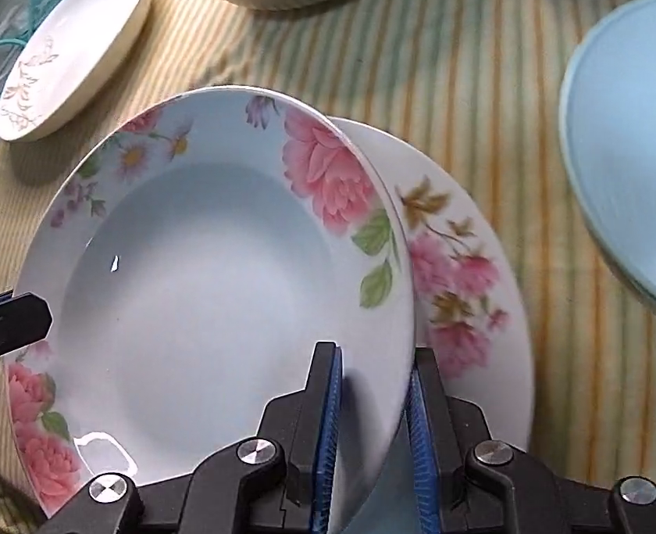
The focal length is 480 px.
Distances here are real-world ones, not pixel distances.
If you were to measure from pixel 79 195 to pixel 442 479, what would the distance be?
0.184 metres

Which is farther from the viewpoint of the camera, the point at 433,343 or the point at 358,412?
the point at 433,343

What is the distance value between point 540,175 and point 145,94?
0.231m

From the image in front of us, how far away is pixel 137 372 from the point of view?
0.178 meters

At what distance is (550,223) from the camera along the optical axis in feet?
0.525

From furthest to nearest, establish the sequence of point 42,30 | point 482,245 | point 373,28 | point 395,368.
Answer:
point 42,30 > point 373,28 > point 482,245 > point 395,368

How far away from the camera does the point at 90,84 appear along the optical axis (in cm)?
26.9

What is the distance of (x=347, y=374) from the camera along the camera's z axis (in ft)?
0.409

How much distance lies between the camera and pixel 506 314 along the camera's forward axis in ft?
0.432

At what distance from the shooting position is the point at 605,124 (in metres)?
0.116

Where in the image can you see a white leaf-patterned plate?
(76, 48)

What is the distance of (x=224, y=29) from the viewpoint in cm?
26.3

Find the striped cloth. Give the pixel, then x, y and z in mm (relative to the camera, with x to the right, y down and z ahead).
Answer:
(636, 431), at (100, 56, 129)

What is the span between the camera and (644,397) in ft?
0.429

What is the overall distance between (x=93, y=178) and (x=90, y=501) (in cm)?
15.6

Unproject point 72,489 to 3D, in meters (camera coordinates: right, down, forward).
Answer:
(-0.099, 0.086, 0.152)

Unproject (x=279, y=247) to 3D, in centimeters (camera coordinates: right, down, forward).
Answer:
(-1.6, -0.6, 16.2)

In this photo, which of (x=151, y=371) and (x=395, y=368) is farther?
(x=151, y=371)

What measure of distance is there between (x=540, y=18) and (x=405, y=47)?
2.52 inches
